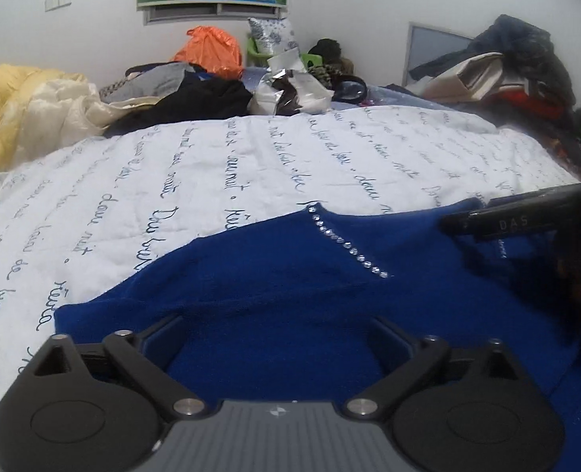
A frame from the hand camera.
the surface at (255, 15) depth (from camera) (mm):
1851
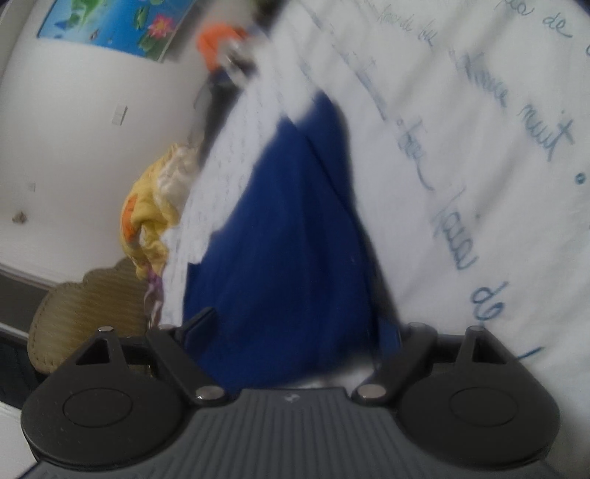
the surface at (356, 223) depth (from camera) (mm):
184
